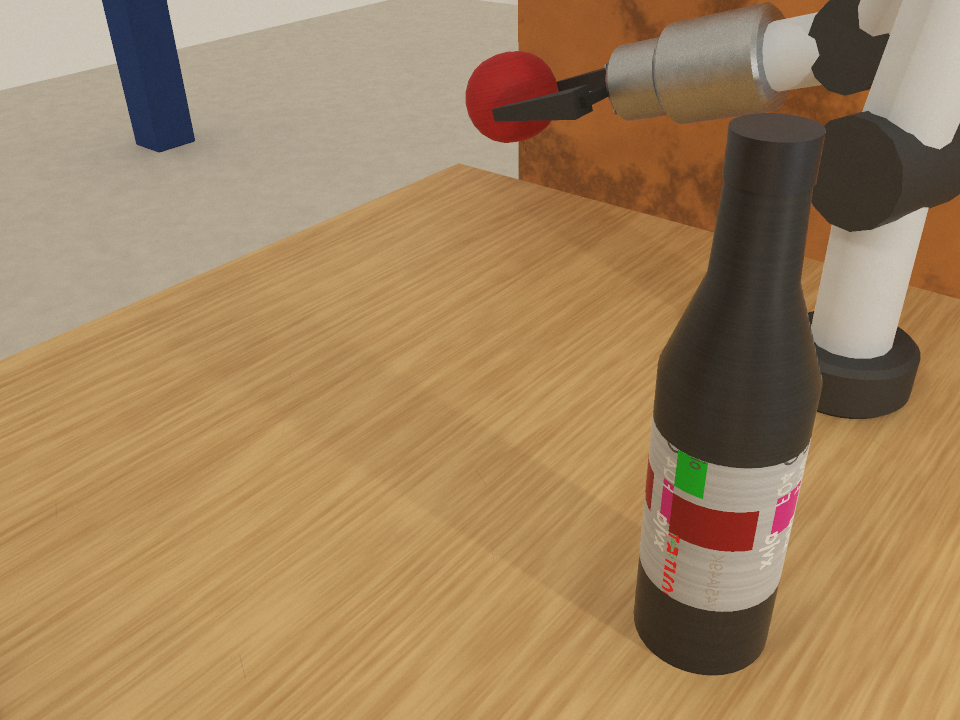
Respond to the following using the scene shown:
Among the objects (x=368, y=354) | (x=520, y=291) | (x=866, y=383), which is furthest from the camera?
(x=520, y=291)

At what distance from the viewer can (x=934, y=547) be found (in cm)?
44.3

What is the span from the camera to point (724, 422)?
0.312 meters

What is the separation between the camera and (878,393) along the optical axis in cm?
52.0

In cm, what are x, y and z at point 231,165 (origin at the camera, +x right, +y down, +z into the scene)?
(-92.8, -72.6, 330.1)

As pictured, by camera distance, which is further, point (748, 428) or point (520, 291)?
point (520, 291)

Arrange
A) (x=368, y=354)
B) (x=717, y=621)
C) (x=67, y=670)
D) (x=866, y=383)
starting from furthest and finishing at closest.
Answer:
(x=368, y=354)
(x=866, y=383)
(x=67, y=670)
(x=717, y=621)

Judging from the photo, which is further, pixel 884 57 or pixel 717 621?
pixel 884 57

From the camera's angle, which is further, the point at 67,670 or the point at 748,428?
the point at 67,670

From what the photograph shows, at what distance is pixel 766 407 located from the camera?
0.307m

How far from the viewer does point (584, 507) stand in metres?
0.474

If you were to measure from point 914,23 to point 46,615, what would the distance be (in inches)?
19.83

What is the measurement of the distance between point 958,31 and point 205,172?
10.272 feet

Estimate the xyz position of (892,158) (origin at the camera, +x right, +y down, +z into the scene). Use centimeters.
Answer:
(20.9, -10.2, 44.8)

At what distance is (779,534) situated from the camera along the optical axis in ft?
1.134

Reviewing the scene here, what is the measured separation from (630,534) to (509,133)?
1.372ft

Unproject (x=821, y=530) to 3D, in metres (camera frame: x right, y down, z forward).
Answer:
(0.176, 0.088, 0.455)

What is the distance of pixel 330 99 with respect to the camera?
4003 millimetres

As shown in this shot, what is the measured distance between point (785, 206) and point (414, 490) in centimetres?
27.5

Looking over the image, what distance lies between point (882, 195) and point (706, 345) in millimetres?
213

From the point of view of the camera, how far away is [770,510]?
1.096 feet

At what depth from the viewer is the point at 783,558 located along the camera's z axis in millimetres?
363
